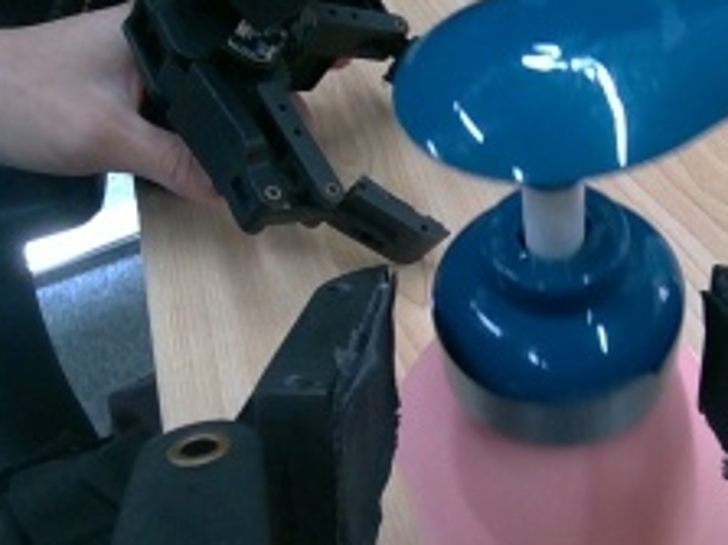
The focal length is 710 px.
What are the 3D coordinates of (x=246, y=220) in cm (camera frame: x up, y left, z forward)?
(1.7, 3.7, 24.5)

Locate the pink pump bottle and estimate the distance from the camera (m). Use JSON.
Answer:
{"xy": [566, 540], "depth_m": 0.093}

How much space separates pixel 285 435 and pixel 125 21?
0.228m

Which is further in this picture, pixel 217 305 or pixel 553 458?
pixel 217 305

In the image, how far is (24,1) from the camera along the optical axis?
1135 millimetres

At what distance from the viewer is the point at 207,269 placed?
306 millimetres

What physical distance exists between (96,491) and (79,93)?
161 mm

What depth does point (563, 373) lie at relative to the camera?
3.18 inches

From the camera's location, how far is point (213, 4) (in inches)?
9.80

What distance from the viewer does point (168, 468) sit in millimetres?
67

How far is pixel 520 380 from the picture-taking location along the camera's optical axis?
0.271 feet

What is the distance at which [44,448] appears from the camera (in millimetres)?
459

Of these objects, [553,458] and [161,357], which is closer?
[553,458]

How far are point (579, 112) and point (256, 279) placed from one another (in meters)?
0.244

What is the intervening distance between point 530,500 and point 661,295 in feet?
0.108

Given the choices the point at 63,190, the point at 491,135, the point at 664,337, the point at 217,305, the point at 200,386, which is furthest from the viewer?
the point at 63,190

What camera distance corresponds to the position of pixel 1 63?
28.0 centimetres

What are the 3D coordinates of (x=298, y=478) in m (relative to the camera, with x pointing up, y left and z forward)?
(-0.021, 0.006, 0.074)
